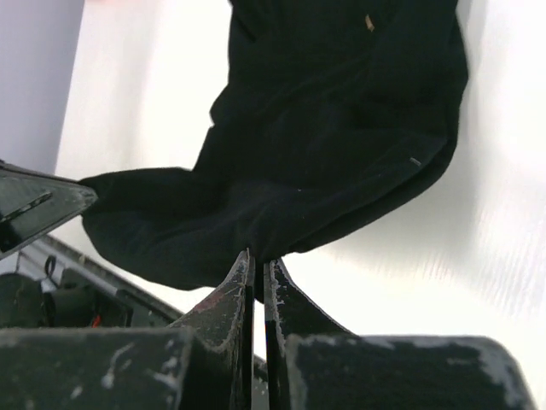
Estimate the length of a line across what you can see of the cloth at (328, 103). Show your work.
Actual size ~ 29.5 cm
Opposite edges: (97, 192), (464, 51)
Size in pixels = sqrt((464 - 97)**2 + (192 - 51)**2) = 393 px
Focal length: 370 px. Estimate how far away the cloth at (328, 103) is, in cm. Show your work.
Distance = focal length * actual size / size in pixels = 370 * 29.5 / 393 = 27.8 cm
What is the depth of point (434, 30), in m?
0.266
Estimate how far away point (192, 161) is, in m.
0.437
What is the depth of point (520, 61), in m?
0.245
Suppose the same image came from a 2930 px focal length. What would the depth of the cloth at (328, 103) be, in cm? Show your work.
Distance = focal length * actual size / size in pixels = 2930 * 29.5 / 393 = 219.9 cm
